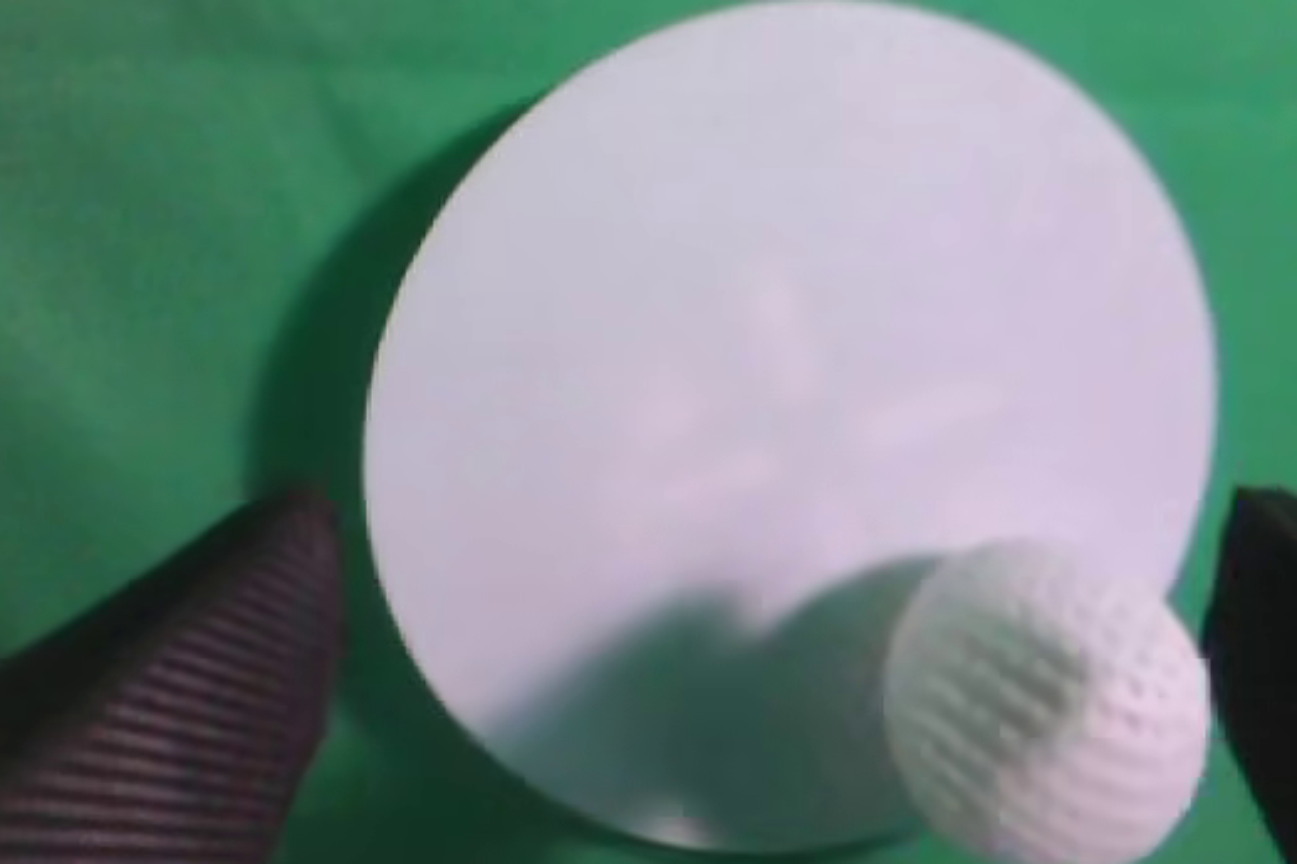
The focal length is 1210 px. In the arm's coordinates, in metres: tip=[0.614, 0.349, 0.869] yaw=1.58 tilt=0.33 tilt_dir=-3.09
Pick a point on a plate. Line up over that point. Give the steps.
Plate: pixel (763, 330)
Spot straight below the gripper: (785, 478)
Offset right in the picture ≈ -0.003 m
Offset up in the picture ≈ 0.020 m
Picture right, in the arm's axes = (cos(yaw), sin(yaw)) = (cos(1.58), sin(1.58)) = (-0.009, 1.000)
Picture up, in the arm's axes = (-sin(yaw), cos(yaw)) = (-1.000, -0.009)
Move = offset right × picture right + offset up × picture up = -0.003 × (-0.009, 1.000) + 0.020 × (-1.000, -0.009) = (-0.020, -0.003) m
Goal = tip + move = (0.614, 0.349) + (-0.020, -0.003) = (0.594, 0.346) m
Length of the move = √((-0.020)² + (-0.003)²) = 0.02022 m
Lined up already (within 0.02 m)? 0.02022 ≥ 0.02, so no
